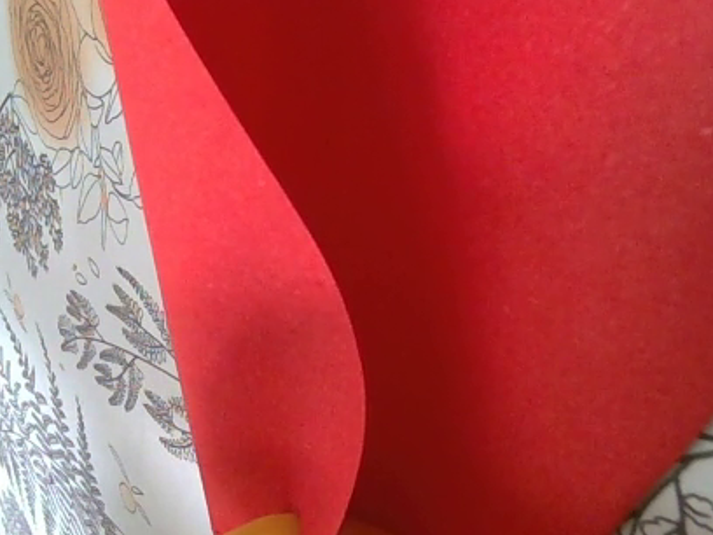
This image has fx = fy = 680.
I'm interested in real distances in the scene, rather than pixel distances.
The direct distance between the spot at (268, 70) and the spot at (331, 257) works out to 0.9 inches.
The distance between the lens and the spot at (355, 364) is 3.0 inches.
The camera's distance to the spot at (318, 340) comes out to 3.1 inches.
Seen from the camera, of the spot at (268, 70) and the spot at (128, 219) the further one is the spot at (128, 219).
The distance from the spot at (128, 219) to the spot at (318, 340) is 2.3 inches.
